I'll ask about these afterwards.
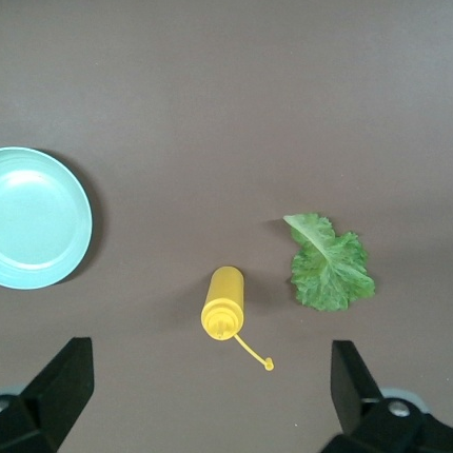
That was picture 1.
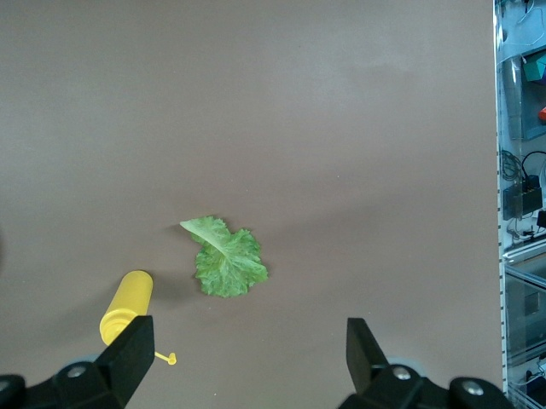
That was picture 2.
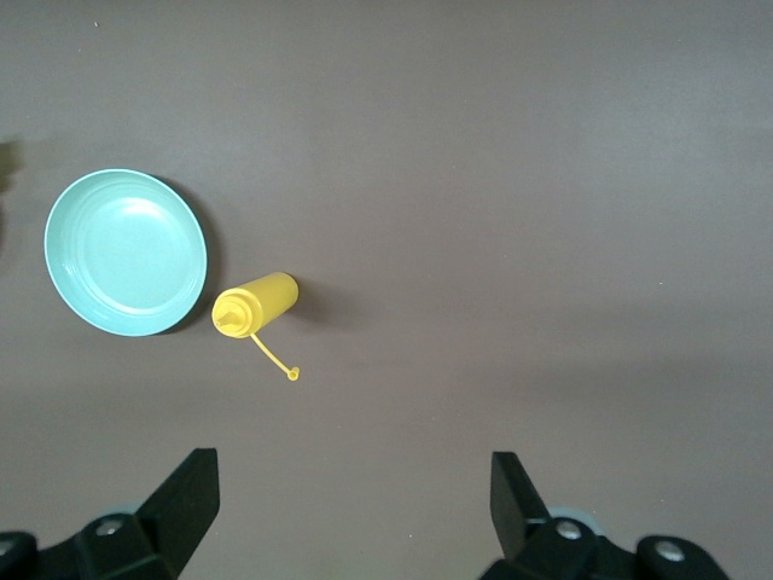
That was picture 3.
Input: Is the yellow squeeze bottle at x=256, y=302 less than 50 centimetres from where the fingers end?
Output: Yes.
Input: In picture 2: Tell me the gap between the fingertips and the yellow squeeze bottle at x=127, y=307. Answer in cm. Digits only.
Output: 30.2
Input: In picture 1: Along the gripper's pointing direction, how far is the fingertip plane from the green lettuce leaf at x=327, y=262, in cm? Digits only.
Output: 39.7
